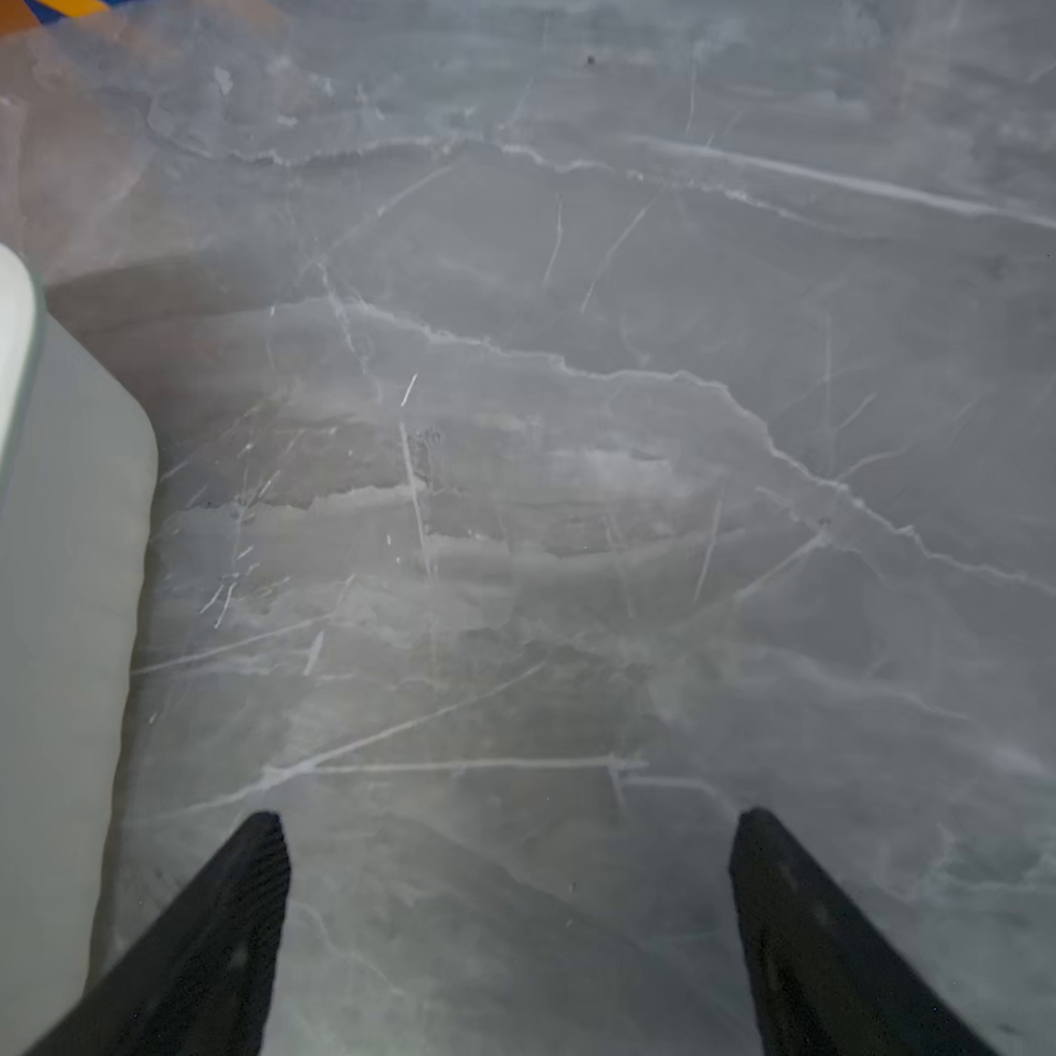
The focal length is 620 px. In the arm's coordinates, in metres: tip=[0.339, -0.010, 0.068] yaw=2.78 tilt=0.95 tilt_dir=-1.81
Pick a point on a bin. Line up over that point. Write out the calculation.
Bin: pixel (61, 575)
Where the gripper would land: (570, 850)
Error right in the picture ~ -0.121 m
Error up in the picture ~ 0.056 m
Picture right, in the arm's axes = (cos(yaw), sin(yaw)) = (cos(2.78), sin(2.78)) = (-0.935, 0.354)
Picture up, in the arm's axes = (-sin(yaw), cos(yaw)) = (-0.354, -0.935)
Move = error right * picture right + error up * picture up = -0.121 * (-0.935, 0.354) + 0.056 * (-0.354, -0.935) = (0.093, -0.095) m
Goal = tip + move = (0.339, -0.010) + (0.093, -0.095) = (0.432, -0.105) m
Length of the move = sqrt(0.093**2 + (-0.095)**2) = 0.133 m
Lined up before moving (within 0.02 m)? 0.133 >= 0.02, so no
